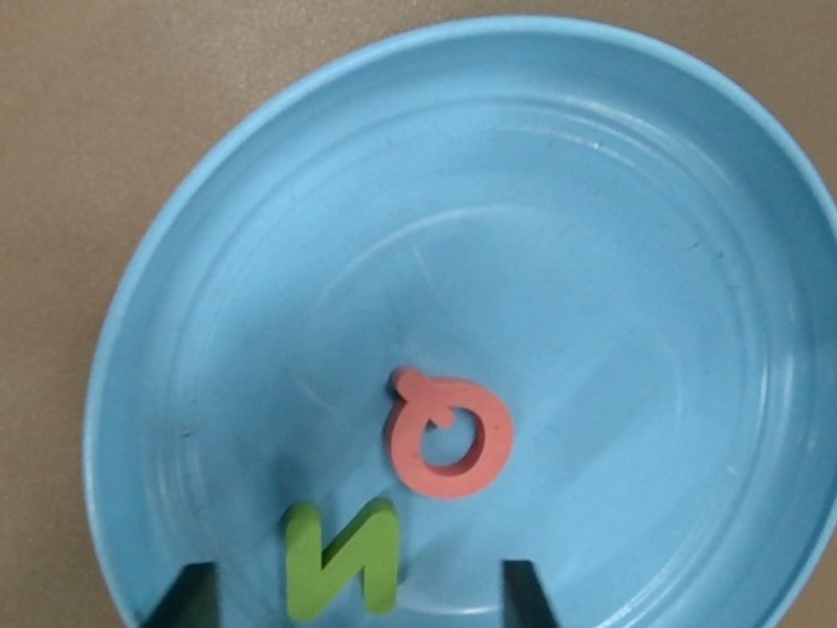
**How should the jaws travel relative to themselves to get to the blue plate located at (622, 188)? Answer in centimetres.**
Right: 6.8 cm, up: 9.8 cm, forward: 1.9 cm

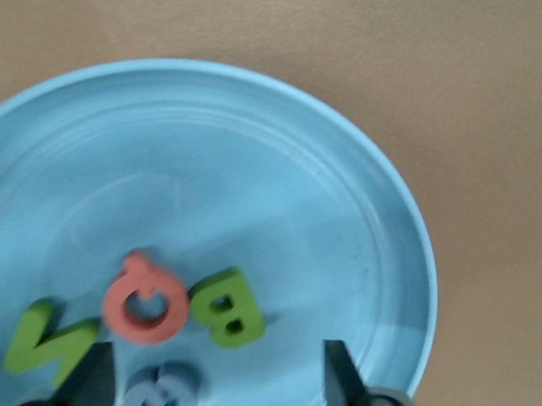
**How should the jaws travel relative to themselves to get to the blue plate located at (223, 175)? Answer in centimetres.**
Right: 0.2 cm, up: 6.8 cm, forward: 0.8 cm

